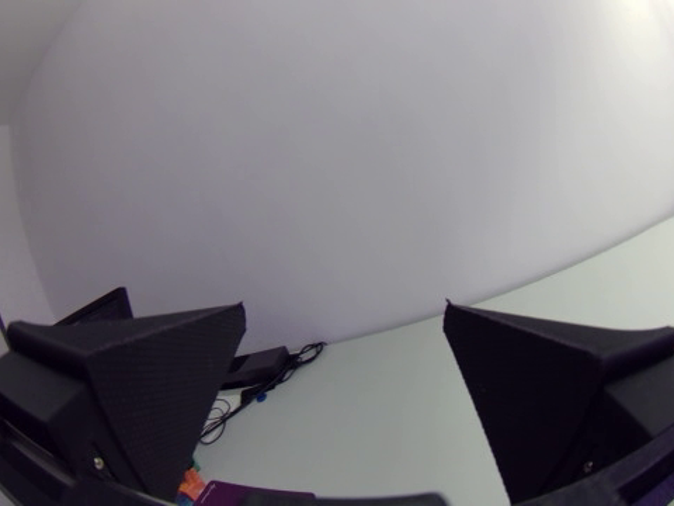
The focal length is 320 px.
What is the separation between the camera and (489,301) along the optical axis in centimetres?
77.6

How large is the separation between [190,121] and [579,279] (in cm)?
116.3

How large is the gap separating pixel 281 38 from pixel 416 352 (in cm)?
87.5

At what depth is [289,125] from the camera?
772mm

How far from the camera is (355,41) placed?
0.67 m

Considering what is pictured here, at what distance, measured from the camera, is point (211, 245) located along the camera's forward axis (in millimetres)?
922

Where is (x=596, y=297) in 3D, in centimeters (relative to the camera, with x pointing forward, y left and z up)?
(53.3, -57.4, -11.2)

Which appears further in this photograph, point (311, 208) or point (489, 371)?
point (311, 208)

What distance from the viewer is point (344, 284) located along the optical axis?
2.868 ft

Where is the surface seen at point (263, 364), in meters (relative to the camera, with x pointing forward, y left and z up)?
(0.844, 0.206, -0.315)

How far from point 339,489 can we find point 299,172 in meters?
0.71

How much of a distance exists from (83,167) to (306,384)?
1211 mm

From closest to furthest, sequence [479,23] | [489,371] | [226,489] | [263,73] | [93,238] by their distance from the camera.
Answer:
[489,371]
[226,489]
[479,23]
[263,73]
[93,238]

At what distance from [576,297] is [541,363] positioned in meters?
0.73

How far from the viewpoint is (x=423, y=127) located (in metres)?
0.71

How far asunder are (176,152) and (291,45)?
47.3 centimetres

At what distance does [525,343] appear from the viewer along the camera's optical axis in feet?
0.21

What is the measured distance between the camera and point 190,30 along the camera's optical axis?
2.423 ft

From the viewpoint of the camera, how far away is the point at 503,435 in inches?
2.64

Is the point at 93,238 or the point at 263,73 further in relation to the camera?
the point at 93,238

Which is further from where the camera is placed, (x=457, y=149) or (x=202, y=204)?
(x=202, y=204)

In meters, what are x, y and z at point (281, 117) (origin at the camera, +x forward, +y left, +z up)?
(0.770, 0.146, 0.350)

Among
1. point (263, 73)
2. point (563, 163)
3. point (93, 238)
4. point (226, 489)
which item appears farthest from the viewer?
point (93, 238)
